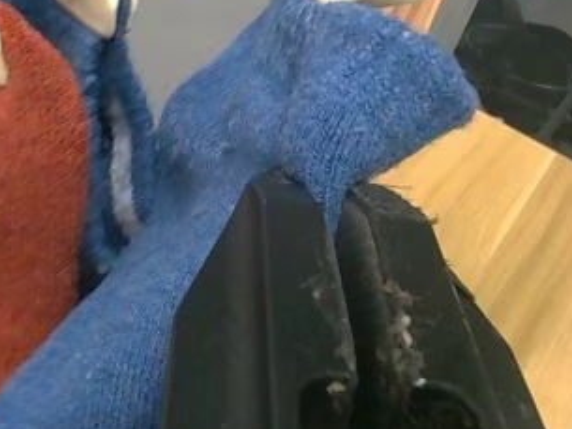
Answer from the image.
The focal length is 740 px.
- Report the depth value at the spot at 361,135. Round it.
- around 0.09 metres
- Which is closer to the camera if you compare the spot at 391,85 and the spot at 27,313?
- the spot at 391,85
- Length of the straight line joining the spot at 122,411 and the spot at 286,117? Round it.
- around 0.04 metres
